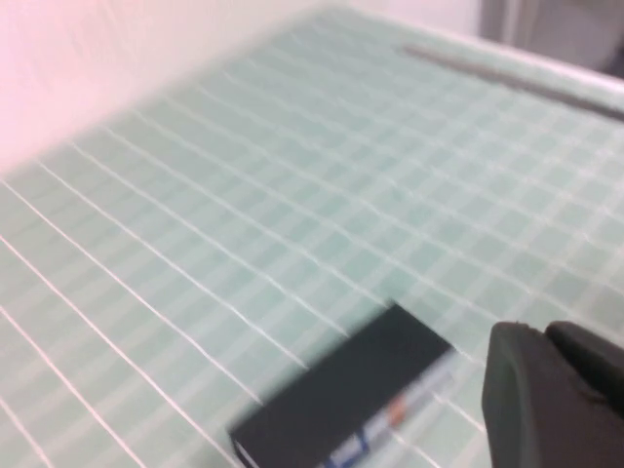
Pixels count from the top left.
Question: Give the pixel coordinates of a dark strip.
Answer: [507, 79]

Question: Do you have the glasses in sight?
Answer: no

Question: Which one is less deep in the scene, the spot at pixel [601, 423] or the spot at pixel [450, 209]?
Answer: the spot at pixel [601, 423]

